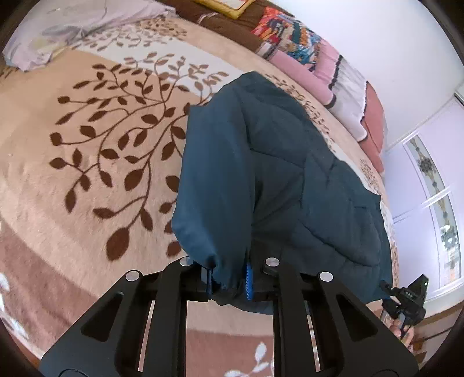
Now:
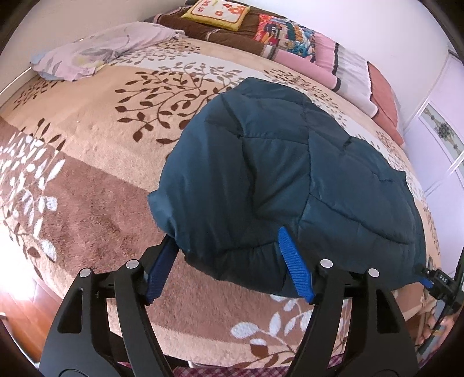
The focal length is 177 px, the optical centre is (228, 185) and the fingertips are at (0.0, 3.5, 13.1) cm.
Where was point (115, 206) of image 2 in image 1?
[63, 305]
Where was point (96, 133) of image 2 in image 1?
[25, 184]
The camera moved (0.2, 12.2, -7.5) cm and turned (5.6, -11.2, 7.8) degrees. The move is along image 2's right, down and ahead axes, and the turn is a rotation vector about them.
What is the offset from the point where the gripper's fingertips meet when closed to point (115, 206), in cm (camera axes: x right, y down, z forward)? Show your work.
Match in image 1: (63, 305)
Lens distortion: too large to triangulate
Depth ≈ 17.0 cm
Right of the camera ≈ -12.8 cm
Down from the camera ≈ 2.4 cm
Offset = (right, down, depth) - fingertips = (-12.8, 2.4, 17.0) - (0.0, 3.5, 13.1) = (-12.8, -1.1, 3.9) cm
Between the fingers? no
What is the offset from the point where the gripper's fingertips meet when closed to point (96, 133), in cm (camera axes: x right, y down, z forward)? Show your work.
Match in image 1: (25, 184)
Lens distortion: too large to triangulate
Depth ≈ 21.1 cm
Right of the camera ≈ -20.8 cm
Down from the camera ≈ -8.1 cm
Offset = (right, down, depth) - fingertips = (-20.8, -8.1, 21.1) - (0.0, 3.5, 13.1) = (-20.8, -11.6, 8.0) cm
Between the fingers? no
